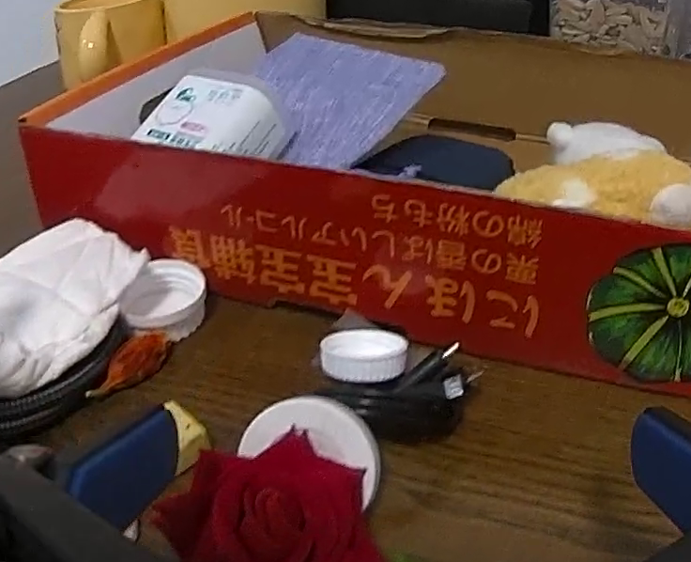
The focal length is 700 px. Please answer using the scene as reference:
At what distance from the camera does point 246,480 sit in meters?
0.171

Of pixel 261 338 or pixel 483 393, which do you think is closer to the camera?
pixel 483 393

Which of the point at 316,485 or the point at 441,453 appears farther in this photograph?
the point at 441,453

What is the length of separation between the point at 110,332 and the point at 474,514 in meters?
0.146

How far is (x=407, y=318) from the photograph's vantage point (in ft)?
0.861

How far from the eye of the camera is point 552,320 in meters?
0.237

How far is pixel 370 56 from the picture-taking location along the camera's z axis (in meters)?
0.380

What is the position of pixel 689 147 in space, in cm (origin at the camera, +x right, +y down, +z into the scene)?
(21.5, -8.3, 39.5)

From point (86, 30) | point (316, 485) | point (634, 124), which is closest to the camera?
point (316, 485)

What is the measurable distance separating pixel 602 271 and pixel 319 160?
14.7 centimetres

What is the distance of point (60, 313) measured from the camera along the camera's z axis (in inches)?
9.73

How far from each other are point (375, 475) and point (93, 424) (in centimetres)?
11.0

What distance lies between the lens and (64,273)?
268 mm

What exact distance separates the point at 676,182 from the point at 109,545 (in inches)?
9.94

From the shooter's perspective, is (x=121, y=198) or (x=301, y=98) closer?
(x=121, y=198)

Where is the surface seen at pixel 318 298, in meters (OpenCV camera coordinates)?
(-0.011, 0.007, 0.275)

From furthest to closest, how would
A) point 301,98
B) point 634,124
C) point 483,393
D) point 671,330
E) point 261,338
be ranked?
1. point 634,124
2. point 301,98
3. point 261,338
4. point 483,393
5. point 671,330

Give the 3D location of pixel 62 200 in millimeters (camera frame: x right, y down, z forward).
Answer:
(-134, -36, 309)

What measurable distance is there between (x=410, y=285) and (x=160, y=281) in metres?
0.103

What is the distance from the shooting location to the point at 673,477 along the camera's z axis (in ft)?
0.360

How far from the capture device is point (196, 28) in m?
0.529

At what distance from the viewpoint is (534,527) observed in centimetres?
19.6

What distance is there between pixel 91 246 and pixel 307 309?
0.095 metres
